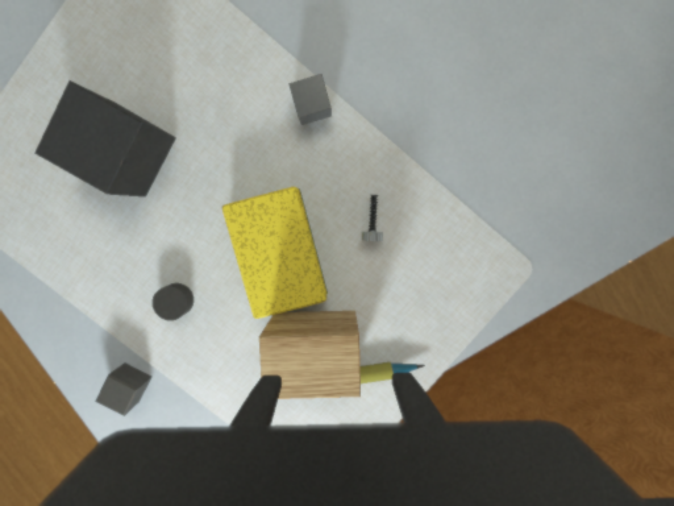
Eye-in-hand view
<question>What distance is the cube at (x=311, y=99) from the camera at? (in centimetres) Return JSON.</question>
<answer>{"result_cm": 31}</answer>
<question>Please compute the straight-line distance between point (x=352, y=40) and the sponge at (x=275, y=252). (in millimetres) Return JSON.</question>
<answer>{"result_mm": 194}</answer>
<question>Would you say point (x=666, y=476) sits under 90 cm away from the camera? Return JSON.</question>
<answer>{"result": true}</answer>
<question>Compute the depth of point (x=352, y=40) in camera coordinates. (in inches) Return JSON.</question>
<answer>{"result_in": 13}</answer>
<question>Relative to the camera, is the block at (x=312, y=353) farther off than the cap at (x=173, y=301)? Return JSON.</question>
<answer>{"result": false}</answer>
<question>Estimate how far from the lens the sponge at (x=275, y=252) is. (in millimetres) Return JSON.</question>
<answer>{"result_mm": 322}</answer>
